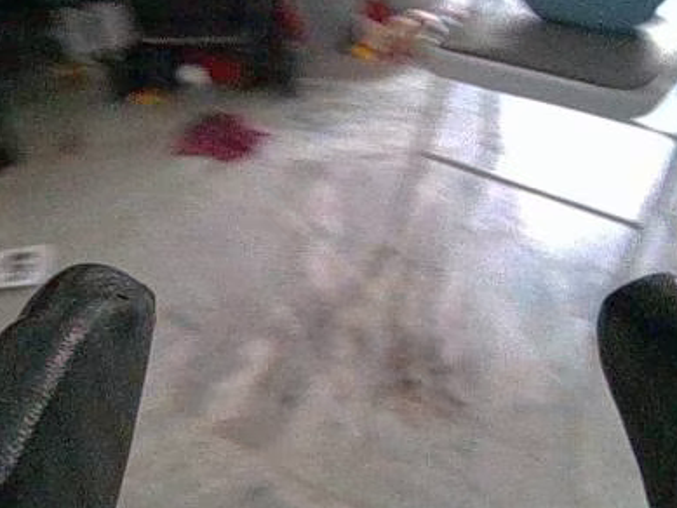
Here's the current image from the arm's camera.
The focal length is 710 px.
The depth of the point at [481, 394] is 108.3 centimetres.
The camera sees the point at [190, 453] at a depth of 100.9 centimetres.
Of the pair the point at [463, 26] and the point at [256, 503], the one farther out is the point at [463, 26].
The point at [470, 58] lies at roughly 108.4 centimetres from the camera.
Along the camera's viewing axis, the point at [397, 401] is 107.7 centimetres out.
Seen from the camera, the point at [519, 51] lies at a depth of 109.4 centimetres.
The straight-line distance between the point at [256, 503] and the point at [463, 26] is 80.9 centimetres.
